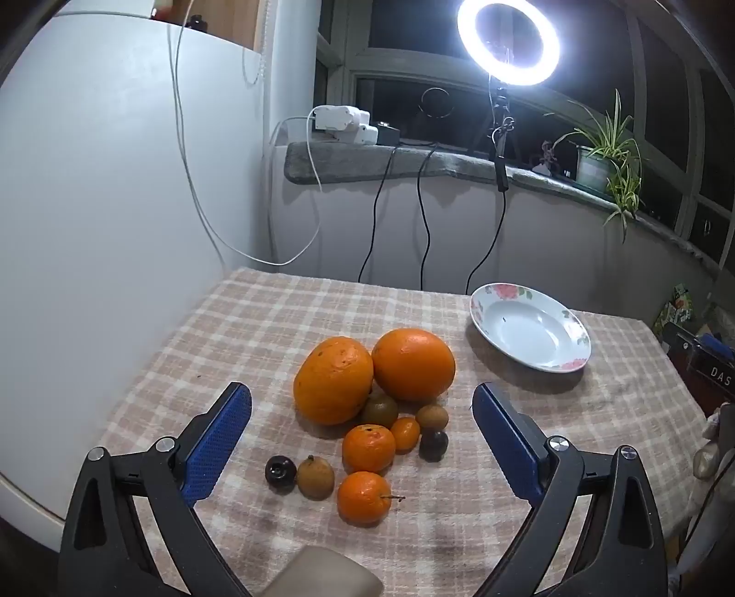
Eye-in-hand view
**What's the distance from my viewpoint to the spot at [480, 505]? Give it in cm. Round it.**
16 centimeters

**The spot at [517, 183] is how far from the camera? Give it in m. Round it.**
0.45 meters

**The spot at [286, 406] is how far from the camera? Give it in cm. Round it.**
23 centimeters

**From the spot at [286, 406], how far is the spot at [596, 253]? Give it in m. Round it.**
0.71 meters

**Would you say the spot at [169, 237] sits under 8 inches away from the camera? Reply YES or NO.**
NO

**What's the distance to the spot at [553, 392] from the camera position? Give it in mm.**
251 millimeters

